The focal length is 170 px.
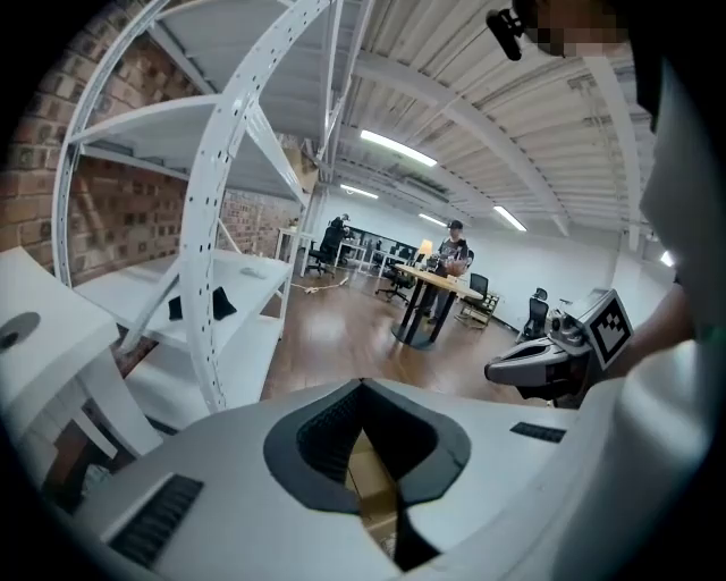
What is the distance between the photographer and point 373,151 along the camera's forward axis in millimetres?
2791

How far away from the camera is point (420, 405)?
66 mm

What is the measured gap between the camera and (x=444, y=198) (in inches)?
153.90

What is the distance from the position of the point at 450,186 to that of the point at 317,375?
13.620ft

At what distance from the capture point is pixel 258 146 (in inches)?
8.57

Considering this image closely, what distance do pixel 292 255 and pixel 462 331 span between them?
274.9 cm

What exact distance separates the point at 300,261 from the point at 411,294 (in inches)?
101.66

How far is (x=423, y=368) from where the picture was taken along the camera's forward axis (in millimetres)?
1400

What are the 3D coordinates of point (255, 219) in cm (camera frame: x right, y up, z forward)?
(-116.3, 74.2, 162.9)

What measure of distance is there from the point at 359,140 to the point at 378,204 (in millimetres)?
2140

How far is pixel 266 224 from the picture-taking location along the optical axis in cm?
198.5

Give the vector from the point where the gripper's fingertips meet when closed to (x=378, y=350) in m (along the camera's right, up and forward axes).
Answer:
(0.137, -0.520, 1.396)

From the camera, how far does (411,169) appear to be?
335.9 centimetres

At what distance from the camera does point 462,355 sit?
5.861 ft

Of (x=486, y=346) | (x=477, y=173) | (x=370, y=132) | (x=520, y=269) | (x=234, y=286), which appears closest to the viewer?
(x=234, y=286)

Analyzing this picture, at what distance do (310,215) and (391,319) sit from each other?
398.7 centimetres

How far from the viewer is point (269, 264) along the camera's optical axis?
2.973 ft

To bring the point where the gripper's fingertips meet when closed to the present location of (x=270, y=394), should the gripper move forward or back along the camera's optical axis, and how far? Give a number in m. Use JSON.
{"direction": "forward", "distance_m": 0.655}

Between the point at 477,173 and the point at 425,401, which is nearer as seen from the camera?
the point at 425,401

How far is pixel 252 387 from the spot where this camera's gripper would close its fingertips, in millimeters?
775

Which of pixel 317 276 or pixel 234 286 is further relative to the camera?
pixel 317 276

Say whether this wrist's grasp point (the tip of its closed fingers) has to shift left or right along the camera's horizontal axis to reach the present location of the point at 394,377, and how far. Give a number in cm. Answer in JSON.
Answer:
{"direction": "right", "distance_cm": 23.4}

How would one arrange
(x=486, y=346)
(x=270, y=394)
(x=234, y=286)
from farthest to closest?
(x=486, y=346), (x=270, y=394), (x=234, y=286)

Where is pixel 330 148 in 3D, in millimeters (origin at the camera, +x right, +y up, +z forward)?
(-631, 2786, 2845)

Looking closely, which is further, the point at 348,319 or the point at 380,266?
the point at 380,266

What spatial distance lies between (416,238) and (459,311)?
8.010ft

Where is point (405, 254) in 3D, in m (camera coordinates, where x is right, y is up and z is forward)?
(1.245, 0.942, 4.815)
